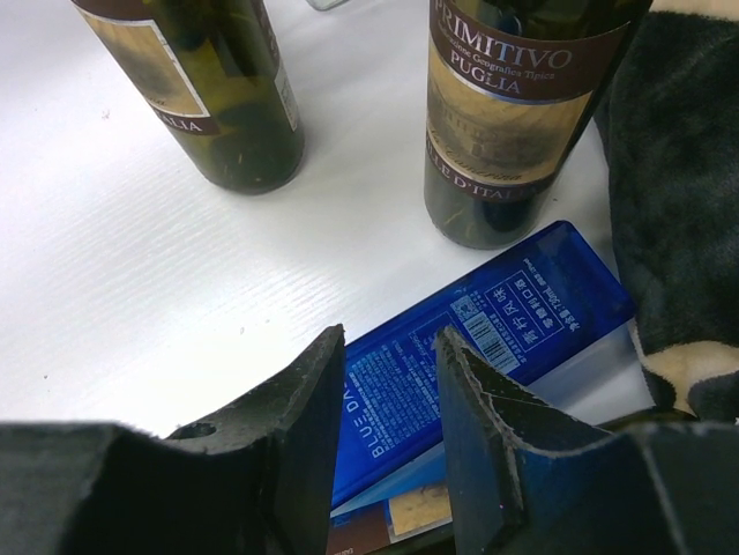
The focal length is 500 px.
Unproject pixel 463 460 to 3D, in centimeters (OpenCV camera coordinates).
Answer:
(1.7, 3.4, 9.1)

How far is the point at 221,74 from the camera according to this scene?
0.23 m

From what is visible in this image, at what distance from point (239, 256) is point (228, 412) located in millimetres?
244

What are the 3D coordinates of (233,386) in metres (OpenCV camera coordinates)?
(-0.078, 0.063, 0.293)

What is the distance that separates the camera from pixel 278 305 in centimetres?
30.7

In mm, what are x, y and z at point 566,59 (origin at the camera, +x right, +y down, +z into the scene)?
(62, -69, 154)

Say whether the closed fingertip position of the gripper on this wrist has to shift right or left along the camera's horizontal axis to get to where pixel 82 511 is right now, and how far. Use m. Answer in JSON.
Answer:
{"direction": "left", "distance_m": 0.024}

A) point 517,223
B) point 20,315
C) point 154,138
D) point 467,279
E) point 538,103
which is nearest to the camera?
point 538,103

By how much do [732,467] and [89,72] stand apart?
453 mm

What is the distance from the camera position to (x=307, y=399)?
0.09 metres

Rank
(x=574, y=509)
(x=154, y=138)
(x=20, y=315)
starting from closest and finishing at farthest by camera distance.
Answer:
(x=574, y=509)
(x=20, y=315)
(x=154, y=138)

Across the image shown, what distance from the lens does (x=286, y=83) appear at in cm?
28.5

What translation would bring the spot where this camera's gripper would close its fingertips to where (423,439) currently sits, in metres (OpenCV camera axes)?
(0.018, 0.054, 0.068)

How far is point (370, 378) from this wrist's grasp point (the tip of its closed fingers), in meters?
0.08

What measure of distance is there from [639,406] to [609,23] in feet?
0.67

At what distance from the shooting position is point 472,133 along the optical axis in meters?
0.20

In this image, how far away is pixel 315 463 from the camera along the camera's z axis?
0.09m

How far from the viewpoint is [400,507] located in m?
0.21

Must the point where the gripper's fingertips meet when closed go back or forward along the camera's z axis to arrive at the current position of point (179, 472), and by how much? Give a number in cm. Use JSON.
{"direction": "back", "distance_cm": 10.6}

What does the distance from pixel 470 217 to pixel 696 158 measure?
106 mm

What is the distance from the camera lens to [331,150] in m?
0.34

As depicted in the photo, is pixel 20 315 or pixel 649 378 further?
pixel 20 315

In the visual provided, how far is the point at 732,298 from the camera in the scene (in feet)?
0.60

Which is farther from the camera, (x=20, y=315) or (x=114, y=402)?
(x=20, y=315)

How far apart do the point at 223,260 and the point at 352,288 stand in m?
0.09

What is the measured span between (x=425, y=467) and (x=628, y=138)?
187 mm

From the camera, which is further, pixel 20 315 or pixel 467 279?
pixel 20 315
